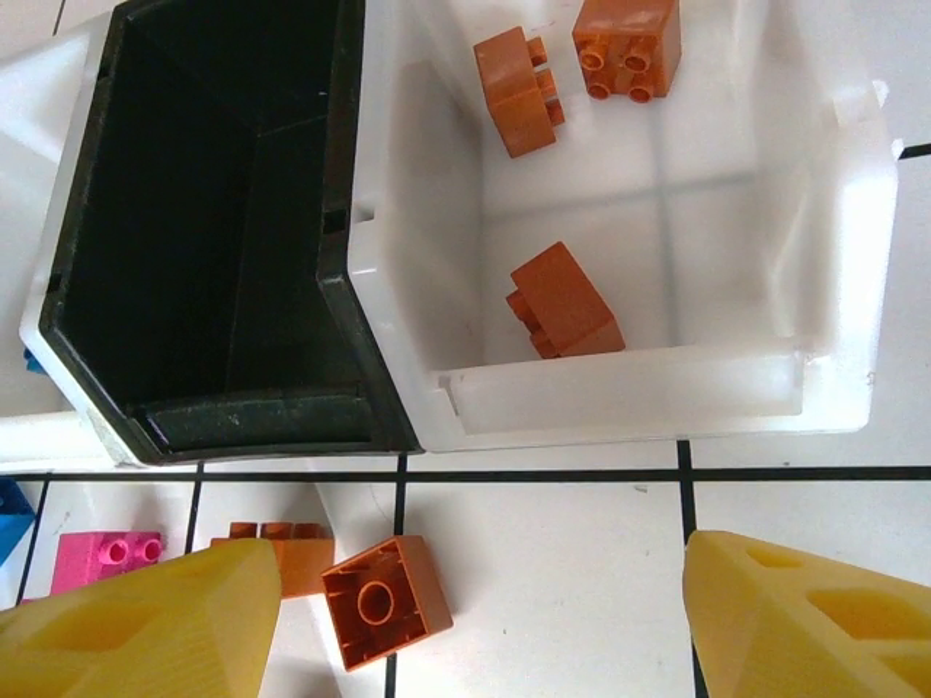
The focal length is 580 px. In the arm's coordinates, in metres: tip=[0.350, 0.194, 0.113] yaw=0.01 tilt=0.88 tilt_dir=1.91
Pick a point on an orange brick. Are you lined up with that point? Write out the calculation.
Orange brick: pixel (568, 319)
Going straight down, the gripper lands at: (594, 565)
Gap right in the image ~ 0.006 m (measured parallel to the ground, though from here the point appears left of the landing spot)
Gap up in the image ~ 0.070 m
Image right, in the arm's axes = (cos(yaw), sin(yaw)) = (cos(0.01), sin(0.01)) = (1.000, 0.010)
Image up, in the arm's axes = (-sin(yaw), cos(yaw)) = (-0.010, 1.000)
Move = gap right * image right + gap up * image up = 0.006 * (1.000, 0.010) + 0.070 * (-0.010, 1.000) = (0.005, 0.070) m
Target = tip + move = (0.350, 0.194) + (0.005, 0.070) = (0.355, 0.264) m
Length of the move = sqrt(0.005**2 + 0.070**2) = 0.070 m
Lined up (within 0.02 m)? 0.070 >= 0.02, so no
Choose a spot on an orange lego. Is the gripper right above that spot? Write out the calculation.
Orange lego: pixel (521, 98)
Going straight down, the gripper lands at: (594, 565)
Gap right in the image ~ -0.003 m
Gap up in the image ~ 0.155 m
Image right, in the arm's axes = (cos(yaw), sin(yaw)) = (cos(0.01), sin(0.01)) = (1.000, 0.010)
Image up, in the arm's axes = (-sin(yaw), cos(yaw)) = (-0.010, 1.000)
Move = gap right * image right + gap up * image up = -0.003 * (1.000, 0.010) + 0.155 * (-0.010, 1.000) = (-0.005, 0.155) m
Target = tip + move = (0.350, 0.194) + (-0.005, 0.155) = (0.345, 0.349) m
Length of the move = sqrt((-0.005)**2 + 0.155**2) = 0.155 m
Lined up (within 0.02 m)? 0.155 >= 0.02, so no
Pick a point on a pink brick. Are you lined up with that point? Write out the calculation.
Pink brick: pixel (95, 556)
Going straight down, the gripper lands at: (594, 565)
Gap right in the image ~ -0.186 m
Gap up in the image ~ 0.006 m
Image right, in the arm's axes = (cos(yaw), sin(yaw)) = (cos(0.01), sin(0.01)) = (1.000, 0.010)
Image up, in the arm's axes = (-sin(yaw), cos(yaw)) = (-0.010, 1.000)
Move = gap right * image right + gap up * image up = -0.186 * (1.000, 0.010) + 0.006 * (-0.010, 1.000) = (-0.186, 0.004) m
Target = tip + move = (0.350, 0.194) + (-0.186, 0.004) = (0.164, 0.198) m
Length of the move = sqrt((-0.186)**2 + 0.004**2) = 0.186 m
Lined up (within 0.02 m)? 0.186 >= 0.02, so no
